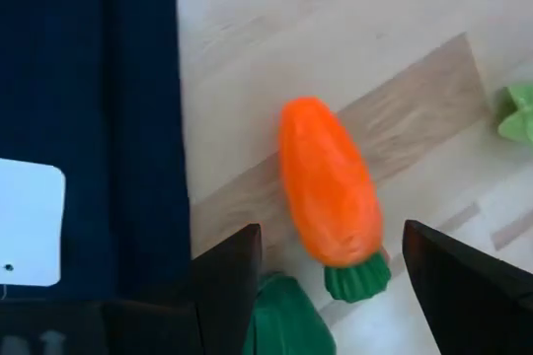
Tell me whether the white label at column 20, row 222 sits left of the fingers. Yep
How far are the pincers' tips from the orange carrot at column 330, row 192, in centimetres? 2.0
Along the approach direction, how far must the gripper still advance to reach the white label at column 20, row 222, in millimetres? 9
